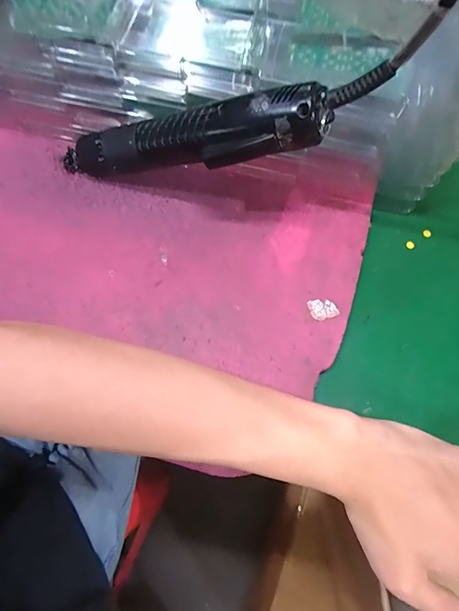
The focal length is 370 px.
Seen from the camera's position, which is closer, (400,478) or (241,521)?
(400,478)

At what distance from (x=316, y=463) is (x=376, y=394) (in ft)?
0.30

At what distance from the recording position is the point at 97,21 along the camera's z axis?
27.1 centimetres

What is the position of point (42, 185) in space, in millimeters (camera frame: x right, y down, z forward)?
(-160, -103, 319)

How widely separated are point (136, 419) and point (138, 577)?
891mm

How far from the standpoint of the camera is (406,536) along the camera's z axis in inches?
8.34

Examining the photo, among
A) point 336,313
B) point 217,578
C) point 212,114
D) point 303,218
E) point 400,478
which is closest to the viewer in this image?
point 400,478

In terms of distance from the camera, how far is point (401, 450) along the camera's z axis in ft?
0.76

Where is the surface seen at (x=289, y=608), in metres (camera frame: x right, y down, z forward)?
(0.109, 0.546, 0.669)

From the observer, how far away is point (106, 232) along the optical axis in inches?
12.13

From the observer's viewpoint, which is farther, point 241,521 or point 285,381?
point 241,521

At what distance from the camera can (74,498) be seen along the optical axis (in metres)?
0.39

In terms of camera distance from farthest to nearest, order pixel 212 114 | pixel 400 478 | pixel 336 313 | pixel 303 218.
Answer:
pixel 303 218, pixel 336 313, pixel 212 114, pixel 400 478

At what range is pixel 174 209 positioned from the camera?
0.32 metres

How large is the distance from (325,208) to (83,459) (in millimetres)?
390

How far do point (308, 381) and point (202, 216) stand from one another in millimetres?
160

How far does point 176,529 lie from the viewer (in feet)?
2.92

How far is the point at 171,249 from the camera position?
302 mm

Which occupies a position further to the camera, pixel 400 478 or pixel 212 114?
pixel 212 114

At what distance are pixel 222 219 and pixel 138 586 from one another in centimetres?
91.8

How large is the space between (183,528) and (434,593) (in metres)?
0.80

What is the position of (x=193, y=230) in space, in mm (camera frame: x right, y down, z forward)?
(-30, -63, 309)

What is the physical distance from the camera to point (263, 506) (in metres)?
0.89
